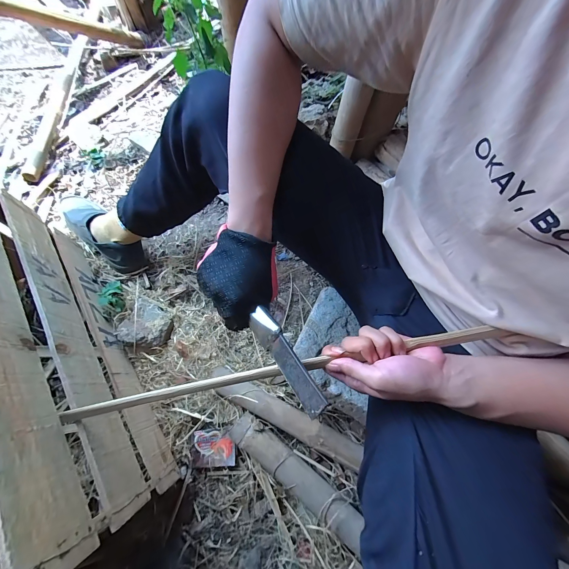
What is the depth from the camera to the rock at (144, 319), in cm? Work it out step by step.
Edges: (155, 301), (123, 343)
Real size across the line of sight ≈ 11.6 cm
Size in pixels = sqrt((155 - 123)^2 + (343 - 301)^2) = 53 px
Focal length ≈ 260 px
Depth = focal length * real size / size in pixels = 260 * 11.6 / 53 = 56.9 cm
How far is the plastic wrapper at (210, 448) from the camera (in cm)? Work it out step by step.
Edges: (190, 449), (235, 449)
Real size across the line of sight ≈ 8.7 cm
Size in pixels = 235 - 190 = 45 px
Depth = focal length * real size / size in pixels = 260 * 8.7 / 45 = 50.3 cm
